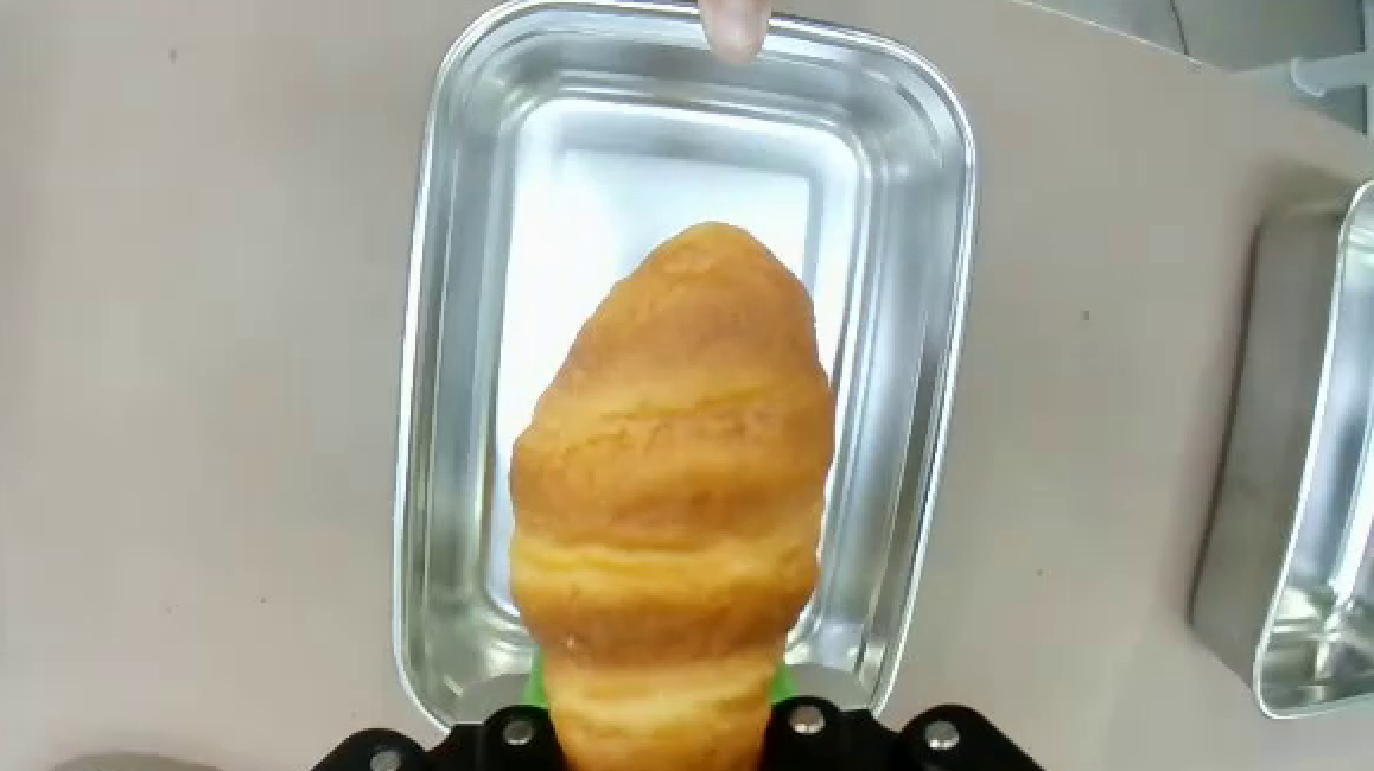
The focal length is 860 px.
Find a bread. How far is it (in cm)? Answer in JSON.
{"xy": [670, 461], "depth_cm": 10.0}
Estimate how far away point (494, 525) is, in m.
0.252
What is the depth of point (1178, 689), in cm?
27.3
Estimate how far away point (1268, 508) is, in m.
0.221
